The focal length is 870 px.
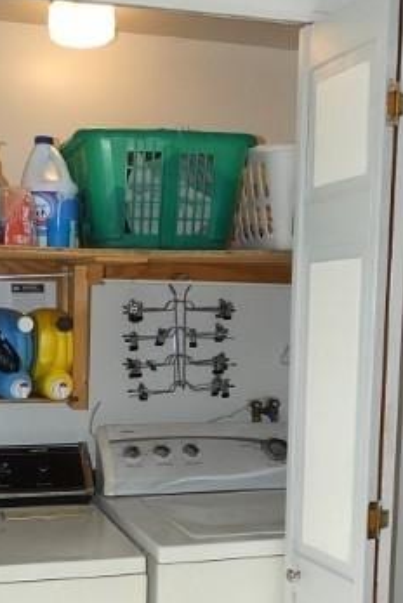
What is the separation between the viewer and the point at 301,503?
6.61 ft

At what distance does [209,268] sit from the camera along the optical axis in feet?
8.25

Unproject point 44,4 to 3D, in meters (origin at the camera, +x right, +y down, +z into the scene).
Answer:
(-0.41, -0.75, 2.36)

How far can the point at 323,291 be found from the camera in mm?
1958

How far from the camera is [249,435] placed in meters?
2.74

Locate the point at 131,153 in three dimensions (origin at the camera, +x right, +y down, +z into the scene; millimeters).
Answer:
(-179, -362, 2245)

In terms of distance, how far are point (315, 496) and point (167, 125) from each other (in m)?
1.33

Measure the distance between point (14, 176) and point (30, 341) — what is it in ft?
1.64

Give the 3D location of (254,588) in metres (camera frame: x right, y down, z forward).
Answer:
(0.13, 0.70, 2.08)

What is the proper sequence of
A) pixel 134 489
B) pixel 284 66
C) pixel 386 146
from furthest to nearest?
pixel 284 66 > pixel 134 489 > pixel 386 146

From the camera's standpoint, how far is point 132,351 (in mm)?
2696

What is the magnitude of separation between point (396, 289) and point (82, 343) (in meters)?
0.93

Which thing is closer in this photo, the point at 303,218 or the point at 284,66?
the point at 303,218

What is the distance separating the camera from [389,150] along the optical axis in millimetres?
1764

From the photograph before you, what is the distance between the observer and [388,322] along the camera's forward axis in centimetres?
177

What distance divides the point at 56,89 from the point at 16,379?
2.87ft

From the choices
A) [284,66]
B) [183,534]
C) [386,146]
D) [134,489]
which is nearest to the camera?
[386,146]

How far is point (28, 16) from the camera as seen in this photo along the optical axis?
99.1 inches

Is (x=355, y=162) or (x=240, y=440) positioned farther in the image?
(x=240, y=440)

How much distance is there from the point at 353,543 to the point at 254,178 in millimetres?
1087

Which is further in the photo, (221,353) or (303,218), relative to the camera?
(221,353)

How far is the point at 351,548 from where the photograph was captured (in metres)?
1.80

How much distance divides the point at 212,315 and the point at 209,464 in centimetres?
49
